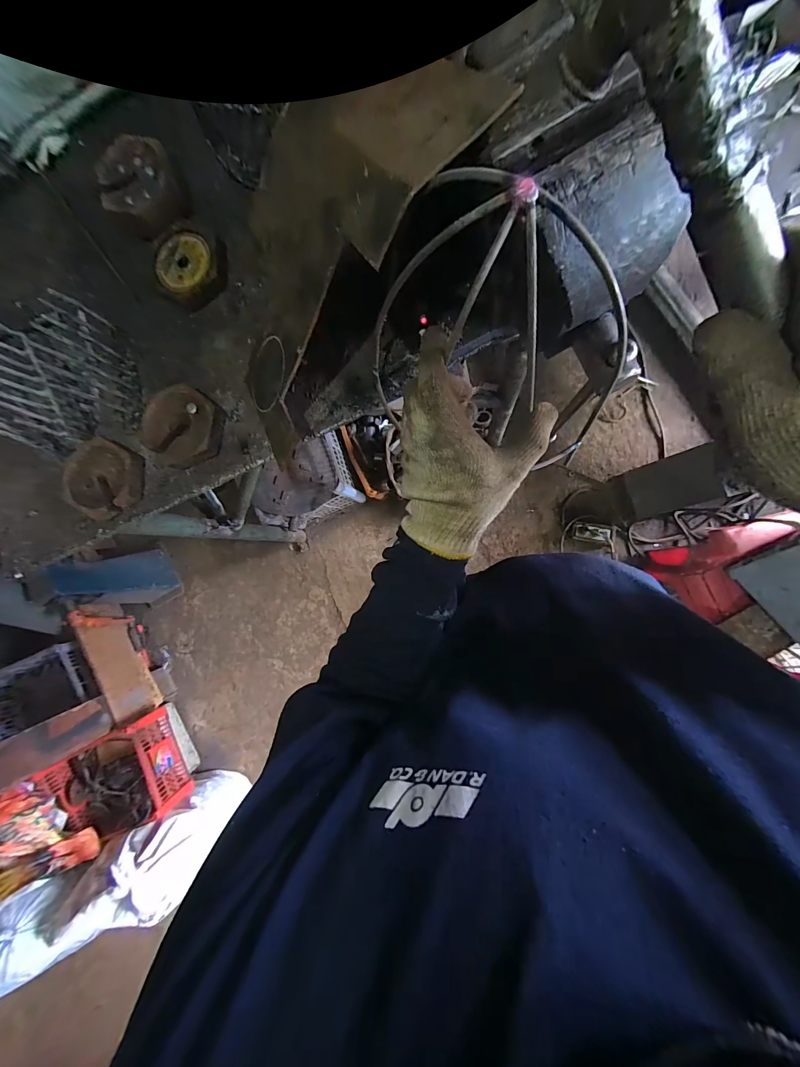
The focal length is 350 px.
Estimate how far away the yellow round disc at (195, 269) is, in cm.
48.2
